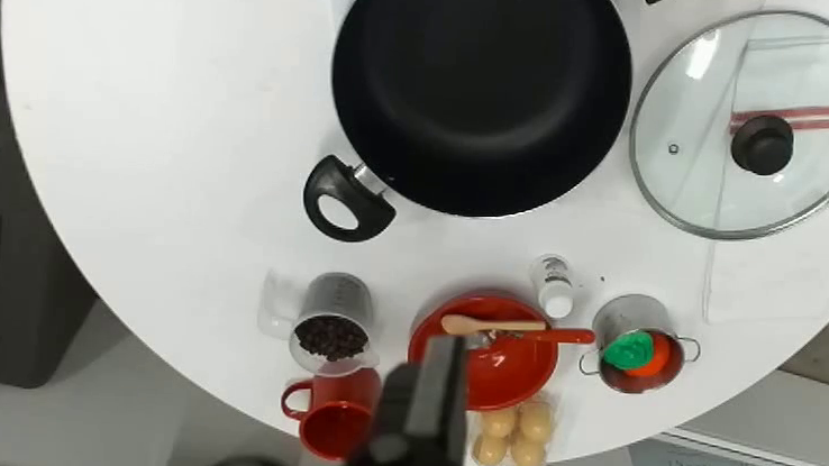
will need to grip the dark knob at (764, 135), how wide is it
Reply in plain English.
Something like 5.8 cm.
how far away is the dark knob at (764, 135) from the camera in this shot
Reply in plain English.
The dark knob at (764, 135) sits about 79.9 cm away.
